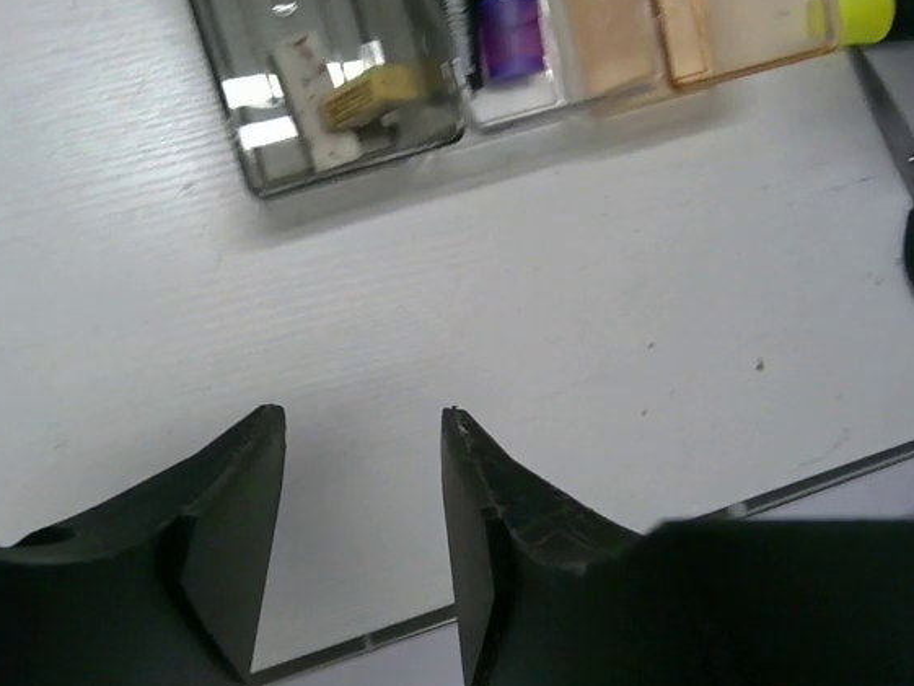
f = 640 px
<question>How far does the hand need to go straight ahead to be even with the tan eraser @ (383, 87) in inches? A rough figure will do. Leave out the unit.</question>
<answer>6</answer>
